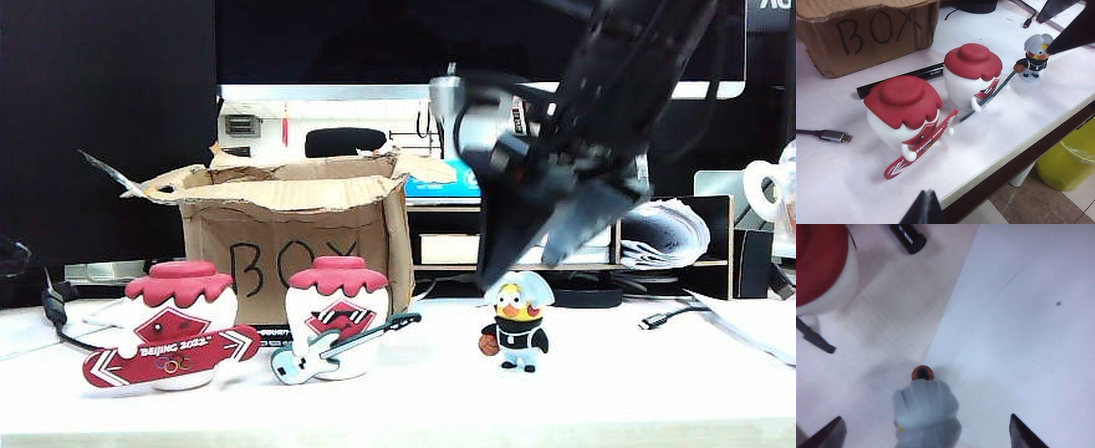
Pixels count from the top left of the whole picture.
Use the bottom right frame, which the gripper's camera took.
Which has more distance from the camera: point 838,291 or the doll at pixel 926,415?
point 838,291
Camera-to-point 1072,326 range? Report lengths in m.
0.178
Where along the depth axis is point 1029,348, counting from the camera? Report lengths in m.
0.173
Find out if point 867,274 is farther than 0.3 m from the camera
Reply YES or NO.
NO
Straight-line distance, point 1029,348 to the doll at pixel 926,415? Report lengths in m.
0.109
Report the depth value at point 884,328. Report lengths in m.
0.168
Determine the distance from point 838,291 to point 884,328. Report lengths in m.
0.052
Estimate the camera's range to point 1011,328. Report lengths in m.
0.174
